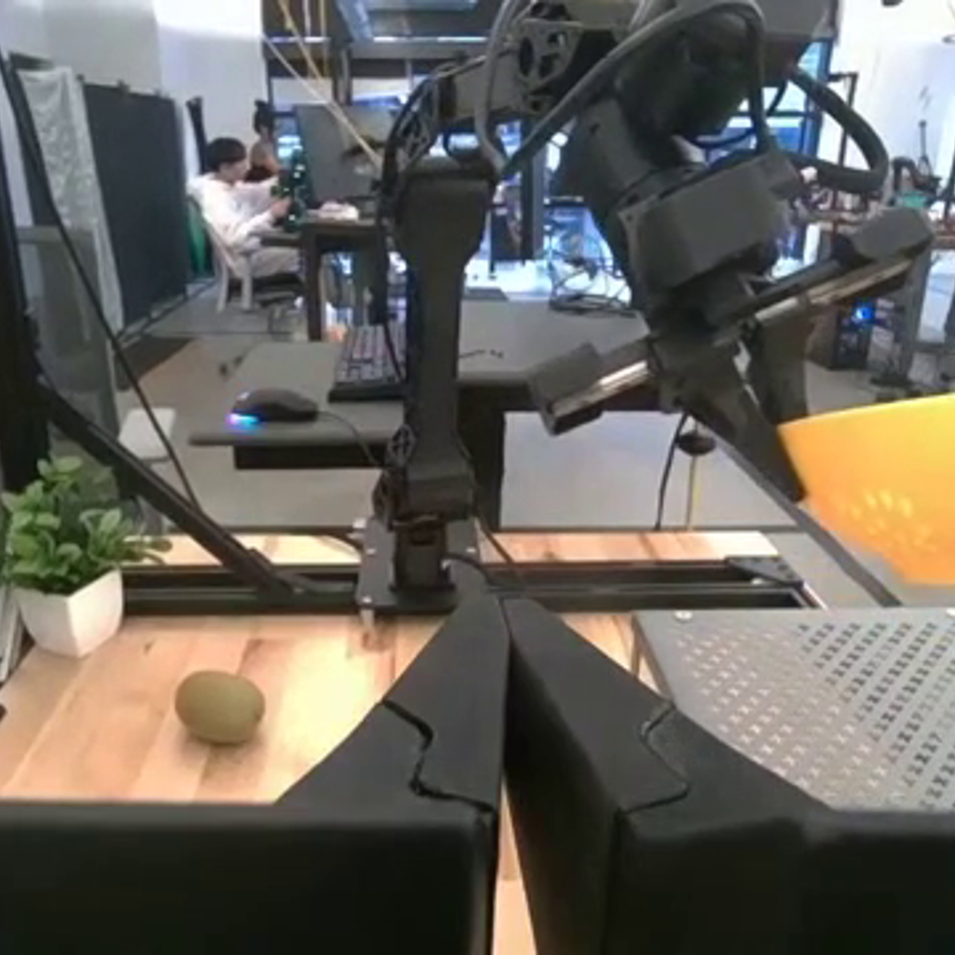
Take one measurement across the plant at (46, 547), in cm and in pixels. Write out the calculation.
True span ≈ 9.9 cm
Edge pixels: (0, 497), (81, 585)
Span in the image = sqrt((81 - 0)^2 + (585 - 497)^2) = 120 px
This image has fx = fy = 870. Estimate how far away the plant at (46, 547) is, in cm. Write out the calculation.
Depth = focal length * true span / span in the image = 870 * 9.9 / 120 = 71.8 cm
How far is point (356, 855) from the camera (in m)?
0.036
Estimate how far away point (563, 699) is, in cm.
7.8
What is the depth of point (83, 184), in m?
5.699
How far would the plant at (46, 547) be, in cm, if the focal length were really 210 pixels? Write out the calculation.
Depth = focal length * true span / span in the image = 210 * 9.9 / 120 = 17.3 cm
